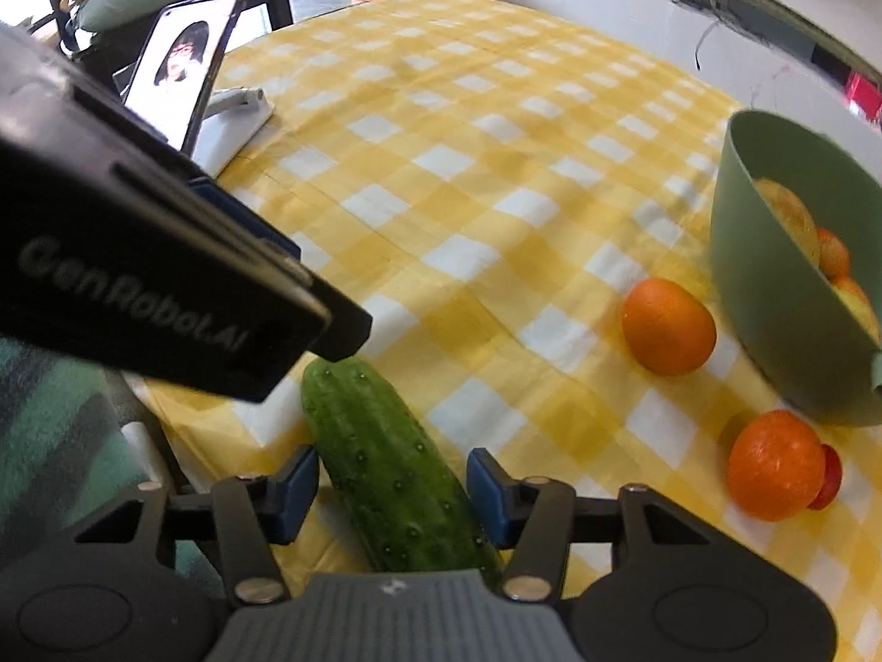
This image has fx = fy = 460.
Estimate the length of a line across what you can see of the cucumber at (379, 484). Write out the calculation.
Real size ≈ 3.0 cm
Edges: (344, 503), (439, 453)
Size in the image = √((439 − 344)² + (503 − 453)²) = 107 px
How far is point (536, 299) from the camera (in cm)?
20.5
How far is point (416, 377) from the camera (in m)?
0.186
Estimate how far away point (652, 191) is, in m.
0.247
